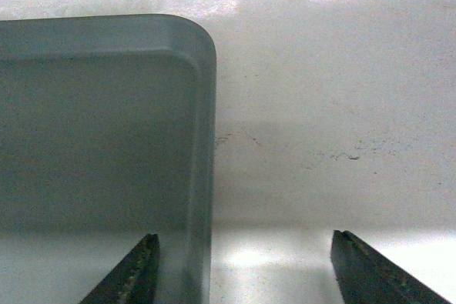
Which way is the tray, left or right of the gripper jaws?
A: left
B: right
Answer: A
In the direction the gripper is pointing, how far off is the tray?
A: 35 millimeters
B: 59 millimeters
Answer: B
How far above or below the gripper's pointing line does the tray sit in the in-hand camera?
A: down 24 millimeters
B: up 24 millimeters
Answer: B
